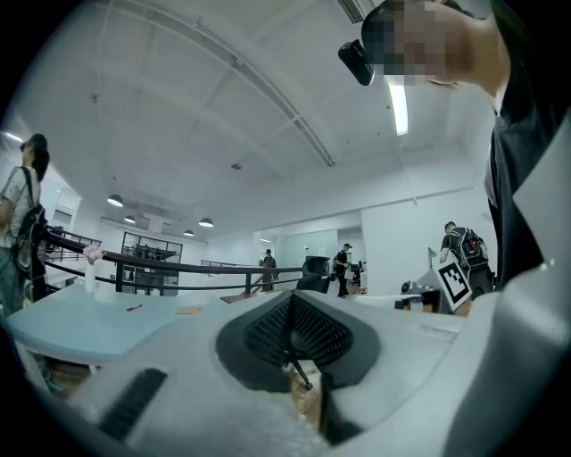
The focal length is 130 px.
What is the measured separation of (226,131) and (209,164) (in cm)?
145.9

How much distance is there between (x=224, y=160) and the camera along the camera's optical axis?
324.8 cm

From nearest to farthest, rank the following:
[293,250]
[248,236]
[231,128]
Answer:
[231,128] < [248,236] < [293,250]

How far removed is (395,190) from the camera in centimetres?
221.5

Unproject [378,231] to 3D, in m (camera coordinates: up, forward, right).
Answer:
(-0.101, 2.321, 1.696)

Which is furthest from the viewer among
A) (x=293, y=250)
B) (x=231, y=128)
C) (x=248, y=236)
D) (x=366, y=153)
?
(x=293, y=250)

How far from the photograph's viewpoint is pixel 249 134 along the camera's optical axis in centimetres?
256.9

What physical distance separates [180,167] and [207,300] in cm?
420.8

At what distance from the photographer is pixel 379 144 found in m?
2.372

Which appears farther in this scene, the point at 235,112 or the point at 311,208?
the point at 311,208

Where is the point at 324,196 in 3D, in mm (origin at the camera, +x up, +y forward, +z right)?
(718, 3178, 826)

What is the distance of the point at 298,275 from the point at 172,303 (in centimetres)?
461.4

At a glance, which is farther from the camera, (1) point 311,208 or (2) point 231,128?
(1) point 311,208

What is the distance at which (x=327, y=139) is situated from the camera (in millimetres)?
2426

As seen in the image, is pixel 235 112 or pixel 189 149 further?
pixel 189 149

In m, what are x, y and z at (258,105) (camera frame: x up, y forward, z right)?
(2.203, 1.942, -0.583)

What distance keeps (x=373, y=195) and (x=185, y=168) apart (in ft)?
16.710

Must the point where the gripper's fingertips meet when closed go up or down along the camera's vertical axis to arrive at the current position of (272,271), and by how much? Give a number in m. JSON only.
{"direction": "down", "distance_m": 0.662}

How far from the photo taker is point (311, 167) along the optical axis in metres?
3.588

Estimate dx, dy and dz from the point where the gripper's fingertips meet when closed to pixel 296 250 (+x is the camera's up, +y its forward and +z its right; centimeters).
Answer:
(-95.7, 548.6, 26.2)

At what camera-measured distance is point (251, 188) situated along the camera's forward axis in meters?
4.675

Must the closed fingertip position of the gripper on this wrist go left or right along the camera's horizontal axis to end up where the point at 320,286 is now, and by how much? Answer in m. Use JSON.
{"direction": "right", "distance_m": 0.260}

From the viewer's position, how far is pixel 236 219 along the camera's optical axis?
199.72 inches

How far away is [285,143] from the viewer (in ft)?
9.285

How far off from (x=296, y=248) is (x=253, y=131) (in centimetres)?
442.8

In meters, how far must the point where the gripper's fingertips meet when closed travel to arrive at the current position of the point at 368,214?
2.868

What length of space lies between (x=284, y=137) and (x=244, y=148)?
3.379 ft
